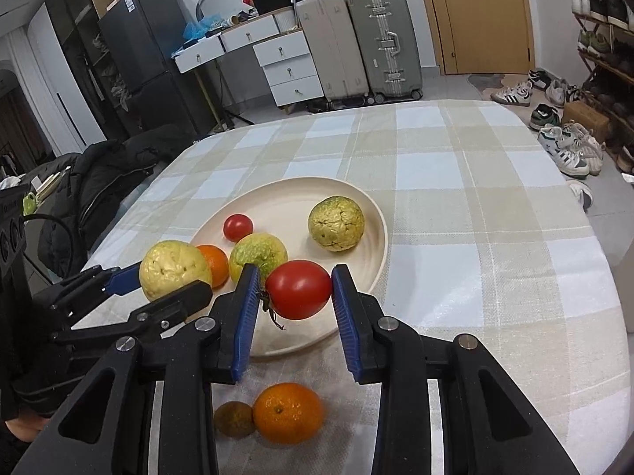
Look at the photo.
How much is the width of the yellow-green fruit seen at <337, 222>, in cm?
about 5.0 cm
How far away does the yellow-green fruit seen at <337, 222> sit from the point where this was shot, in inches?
about 8.9 in
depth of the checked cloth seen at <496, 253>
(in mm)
about 191 mm
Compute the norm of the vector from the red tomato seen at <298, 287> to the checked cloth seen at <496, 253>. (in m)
about 0.197 m
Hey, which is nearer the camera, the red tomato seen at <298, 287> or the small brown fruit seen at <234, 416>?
the red tomato
